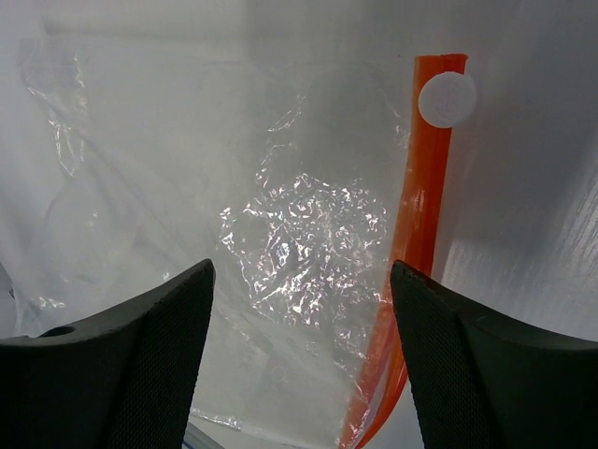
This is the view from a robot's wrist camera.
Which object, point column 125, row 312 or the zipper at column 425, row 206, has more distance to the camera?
The zipper at column 425, row 206
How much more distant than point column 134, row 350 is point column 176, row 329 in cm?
About 2.5 cm
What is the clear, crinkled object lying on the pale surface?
It looks like a clear plastic bag.
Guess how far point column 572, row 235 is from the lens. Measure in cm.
About 12.8 cm
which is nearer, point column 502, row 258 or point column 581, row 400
Point column 581, row 400
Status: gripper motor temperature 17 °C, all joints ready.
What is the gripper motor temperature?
17 °C
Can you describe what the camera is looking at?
A wrinkled, see-through plastic bag lies on a pale grey surface, with an orange-red strip along its right side. A round whitish tab sits near the top of the strip. Two dark gripper fingers reach in from the bottom of the view.
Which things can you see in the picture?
I can see a clear plastic bag with an orange-red strip and a whitish round tab, a pale surface, and two black gripper fingers.
